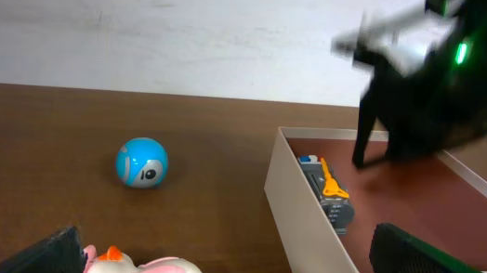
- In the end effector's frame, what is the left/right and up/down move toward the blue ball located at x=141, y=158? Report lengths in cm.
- left: 9.8 centimetres and down: 9.8 centimetres
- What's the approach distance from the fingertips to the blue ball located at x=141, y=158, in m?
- around 0.216 metres
